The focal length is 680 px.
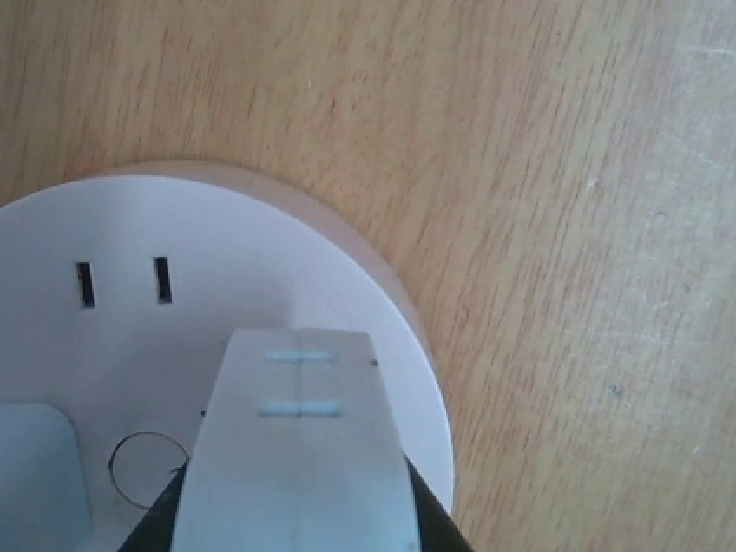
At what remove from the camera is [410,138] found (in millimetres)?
128

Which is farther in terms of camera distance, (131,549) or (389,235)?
(389,235)

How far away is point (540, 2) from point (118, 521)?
11.7 centimetres

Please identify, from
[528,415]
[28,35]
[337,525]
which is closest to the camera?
[337,525]

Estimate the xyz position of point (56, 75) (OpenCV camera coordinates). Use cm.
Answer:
(-6.0, -3.8, 12.3)

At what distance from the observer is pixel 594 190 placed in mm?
131

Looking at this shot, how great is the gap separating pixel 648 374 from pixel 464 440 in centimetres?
3.8

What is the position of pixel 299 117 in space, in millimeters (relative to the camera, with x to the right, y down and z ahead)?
(-13, -30, 126)

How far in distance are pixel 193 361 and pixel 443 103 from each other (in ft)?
0.213

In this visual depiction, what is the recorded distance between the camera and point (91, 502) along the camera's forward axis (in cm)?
11.2

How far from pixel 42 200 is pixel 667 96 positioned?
0.110 metres

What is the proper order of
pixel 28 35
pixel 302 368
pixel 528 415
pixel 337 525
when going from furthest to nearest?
pixel 528 415
pixel 28 35
pixel 302 368
pixel 337 525

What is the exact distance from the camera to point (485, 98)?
0.415 ft

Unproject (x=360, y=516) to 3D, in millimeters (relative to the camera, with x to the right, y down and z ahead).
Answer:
(-1, 21, 60)

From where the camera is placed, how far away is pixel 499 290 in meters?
0.135

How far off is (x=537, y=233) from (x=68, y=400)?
0.089 meters

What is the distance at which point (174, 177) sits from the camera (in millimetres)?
101

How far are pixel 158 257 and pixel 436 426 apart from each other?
0.171 feet

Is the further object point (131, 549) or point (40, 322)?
point (40, 322)

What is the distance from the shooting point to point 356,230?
131 millimetres

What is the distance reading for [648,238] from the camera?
0.134m

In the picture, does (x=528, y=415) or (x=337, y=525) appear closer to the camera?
(x=337, y=525)

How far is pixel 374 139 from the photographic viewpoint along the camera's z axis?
0.419 ft
